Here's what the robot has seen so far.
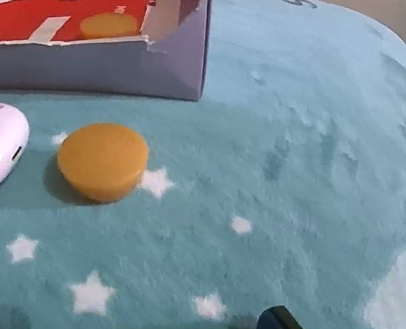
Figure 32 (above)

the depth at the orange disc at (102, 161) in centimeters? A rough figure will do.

The camera is 14cm from the orange disc at (102, 161).

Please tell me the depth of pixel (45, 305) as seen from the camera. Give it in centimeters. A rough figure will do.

Looks like 11cm.

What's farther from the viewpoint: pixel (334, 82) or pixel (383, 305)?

Looks like pixel (334, 82).

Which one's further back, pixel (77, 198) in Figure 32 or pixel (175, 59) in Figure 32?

Pixel (175, 59) in Figure 32 lies farther out.

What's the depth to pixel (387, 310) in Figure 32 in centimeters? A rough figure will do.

It's roughly 13cm from the lens.

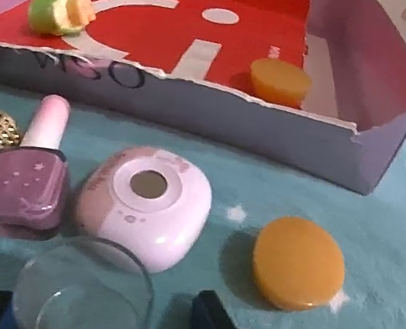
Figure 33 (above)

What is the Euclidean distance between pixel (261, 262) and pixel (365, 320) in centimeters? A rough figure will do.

~6cm

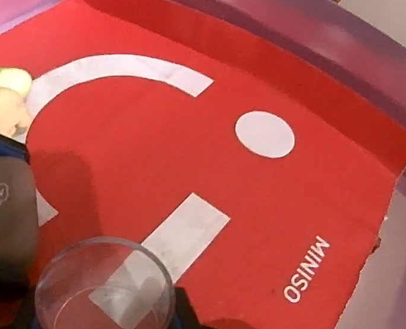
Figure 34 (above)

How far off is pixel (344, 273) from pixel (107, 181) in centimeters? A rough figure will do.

Estimated: 11cm.

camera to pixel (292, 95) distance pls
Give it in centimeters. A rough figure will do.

It's about 21cm away.

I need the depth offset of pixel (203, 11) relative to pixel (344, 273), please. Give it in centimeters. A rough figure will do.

7cm behind.

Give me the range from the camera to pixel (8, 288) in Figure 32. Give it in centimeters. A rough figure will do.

That's 11cm.

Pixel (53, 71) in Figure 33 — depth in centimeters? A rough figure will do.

Approximately 17cm.

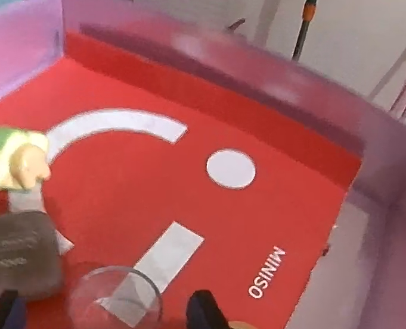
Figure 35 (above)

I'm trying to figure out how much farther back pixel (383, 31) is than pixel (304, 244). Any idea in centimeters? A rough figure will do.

Roughly 76cm farther from the camera.

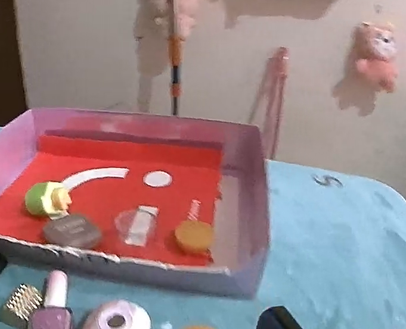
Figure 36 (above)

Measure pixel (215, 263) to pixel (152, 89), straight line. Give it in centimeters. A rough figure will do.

It's about 118cm.

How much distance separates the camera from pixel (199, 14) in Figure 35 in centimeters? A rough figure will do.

Depth: 128cm.

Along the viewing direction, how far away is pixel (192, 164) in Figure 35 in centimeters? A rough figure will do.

Approximately 24cm.

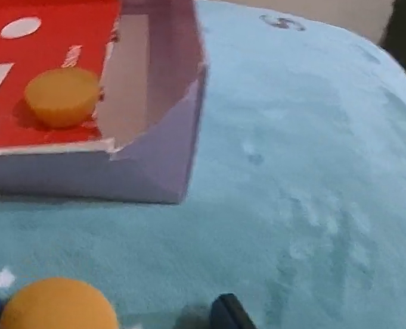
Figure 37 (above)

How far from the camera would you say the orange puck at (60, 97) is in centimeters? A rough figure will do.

Close to 17cm.

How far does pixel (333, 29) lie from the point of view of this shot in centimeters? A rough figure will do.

I'd estimate 36cm.

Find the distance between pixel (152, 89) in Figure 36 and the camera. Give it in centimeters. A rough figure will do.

I'd estimate 143cm.

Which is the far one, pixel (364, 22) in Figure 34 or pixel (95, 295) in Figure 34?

That's pixel (364, 22) in Figure 34.

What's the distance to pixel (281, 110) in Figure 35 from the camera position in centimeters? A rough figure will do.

The camera is 25cm from pixel (281, 110) in Figure 35.

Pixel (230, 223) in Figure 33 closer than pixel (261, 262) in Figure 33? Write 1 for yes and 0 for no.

0

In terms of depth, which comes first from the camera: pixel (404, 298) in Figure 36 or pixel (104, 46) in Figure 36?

That's pixel (404, 298) in Figure 36.

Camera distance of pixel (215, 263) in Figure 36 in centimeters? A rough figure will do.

About 34cm from the camera.

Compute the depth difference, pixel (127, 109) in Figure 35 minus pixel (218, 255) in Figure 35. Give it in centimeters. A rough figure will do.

Pixel (127, 109) in Figure 35 sits 7cm further back.

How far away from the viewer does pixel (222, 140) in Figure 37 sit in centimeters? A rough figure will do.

19cm, roughly.

